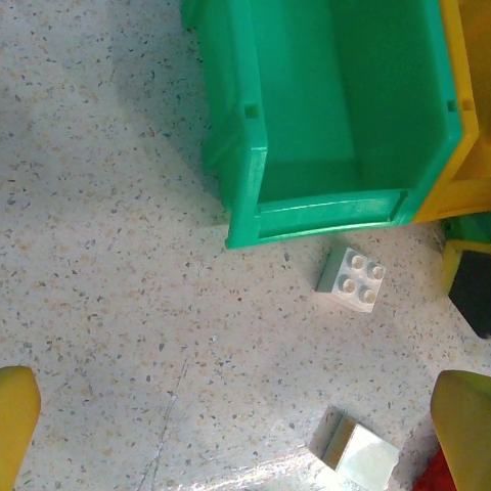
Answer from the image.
Input: If the gripper moves 10 in in the direction it points, is it still short of the green container at pixel (x=336, y=133), or not? Write 1 for yes and 0 for no.
Output: 0
Input: the move, not forward, that aims the claw at the green container at pixel (x=336, y=133)?
Output: 2.7 in right, 0.7 in up
Input: The cream-white studded plastic brick at pixel (x=352, y=276): nearer than 20 in to the end effector's fingertips? Write 1 for yes and 0 for no.
Output: 1
